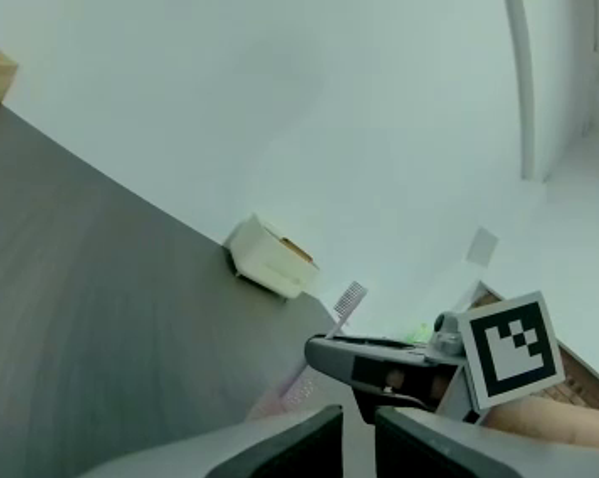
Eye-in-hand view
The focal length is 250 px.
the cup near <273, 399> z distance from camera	19.7 cm
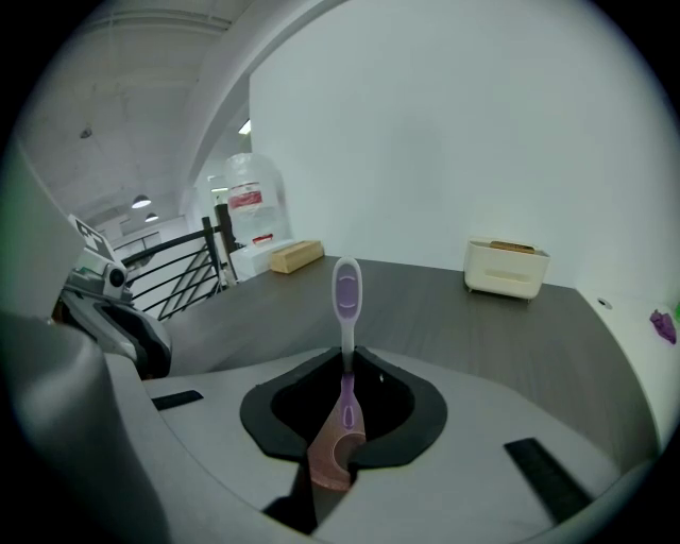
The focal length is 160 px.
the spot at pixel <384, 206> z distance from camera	53.3 cm
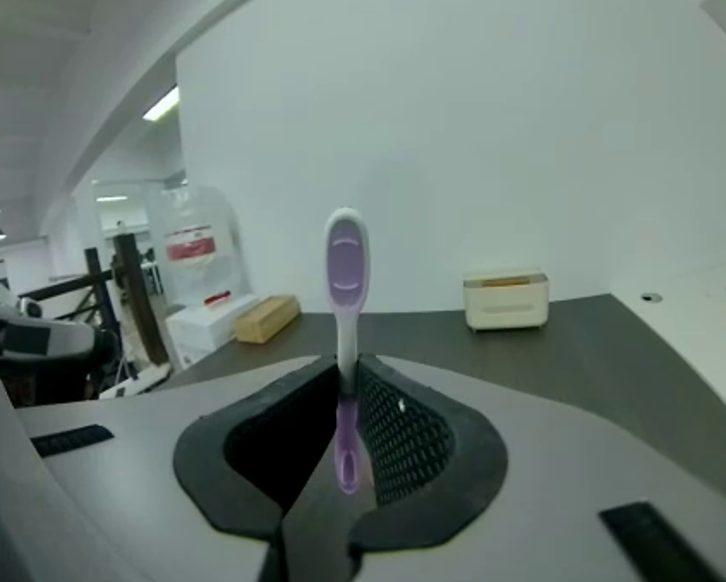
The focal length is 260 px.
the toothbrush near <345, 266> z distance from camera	10.3 cm
